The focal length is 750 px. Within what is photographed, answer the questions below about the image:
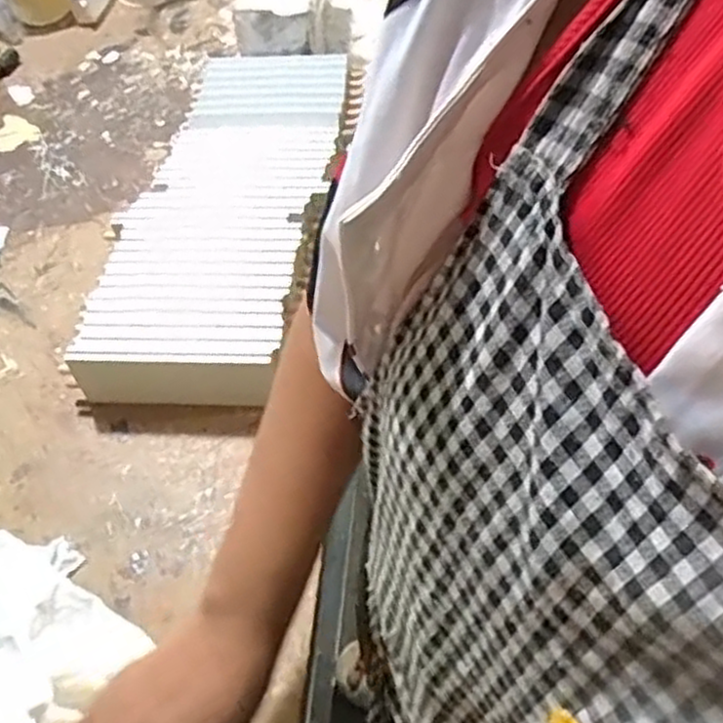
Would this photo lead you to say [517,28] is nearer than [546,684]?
Yes

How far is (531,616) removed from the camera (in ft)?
0.798

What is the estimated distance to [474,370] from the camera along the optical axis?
247 mm

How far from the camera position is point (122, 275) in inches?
27.11

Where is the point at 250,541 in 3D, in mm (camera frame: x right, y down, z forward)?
(-65, 104, 445)

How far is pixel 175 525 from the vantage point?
60.6 centimetres

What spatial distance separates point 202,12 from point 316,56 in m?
0.367

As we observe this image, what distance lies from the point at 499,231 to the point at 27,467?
53.4cm

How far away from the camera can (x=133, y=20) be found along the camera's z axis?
46.71 inches

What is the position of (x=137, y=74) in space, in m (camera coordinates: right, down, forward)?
(-0.328, -0.419, 1.053)

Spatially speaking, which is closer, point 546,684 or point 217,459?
point 546,684

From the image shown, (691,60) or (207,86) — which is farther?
(207,86)

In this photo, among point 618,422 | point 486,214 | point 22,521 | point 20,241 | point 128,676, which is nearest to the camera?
point 618,422

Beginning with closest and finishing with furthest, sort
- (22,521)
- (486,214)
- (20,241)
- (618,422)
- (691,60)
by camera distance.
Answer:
(691,60) → (618,422) → (486,214) → (22,521) → (20,241)

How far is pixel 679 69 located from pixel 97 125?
0.927 m

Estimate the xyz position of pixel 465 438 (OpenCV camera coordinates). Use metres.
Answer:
(0.035, 0.025, 0.254)

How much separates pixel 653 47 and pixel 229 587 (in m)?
0.365

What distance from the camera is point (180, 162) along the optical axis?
80.2 cm

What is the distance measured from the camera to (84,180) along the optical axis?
905 millimetres

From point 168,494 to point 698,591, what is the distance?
1.637 ft

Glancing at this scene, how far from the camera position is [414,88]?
274mm

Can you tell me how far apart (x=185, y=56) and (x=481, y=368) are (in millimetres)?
989

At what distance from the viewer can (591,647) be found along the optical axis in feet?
0.742
